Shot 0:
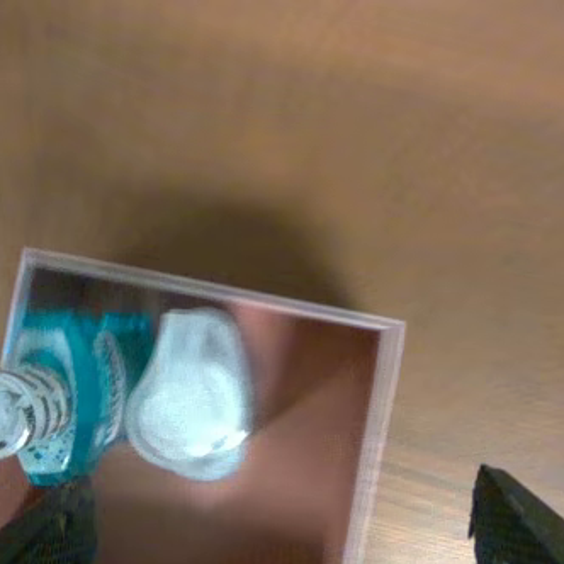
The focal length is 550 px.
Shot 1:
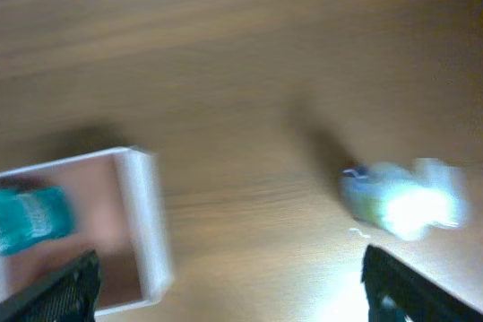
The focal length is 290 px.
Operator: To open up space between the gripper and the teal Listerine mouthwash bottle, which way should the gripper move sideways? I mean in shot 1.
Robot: right
